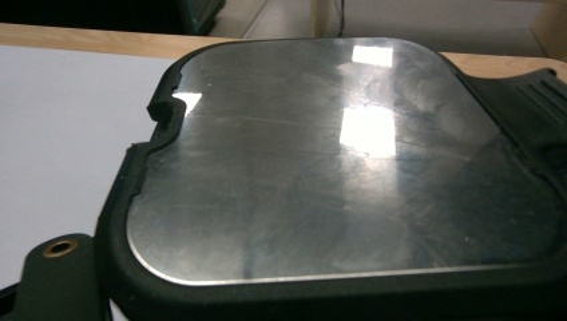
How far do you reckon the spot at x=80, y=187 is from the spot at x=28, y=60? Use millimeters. 212
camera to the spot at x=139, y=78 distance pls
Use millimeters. 267
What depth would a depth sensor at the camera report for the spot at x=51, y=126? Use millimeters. 230
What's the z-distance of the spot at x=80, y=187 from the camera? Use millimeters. 188
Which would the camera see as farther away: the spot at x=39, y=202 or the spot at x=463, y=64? spot at x=463, y=64
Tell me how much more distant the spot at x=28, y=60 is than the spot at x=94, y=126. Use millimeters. 73
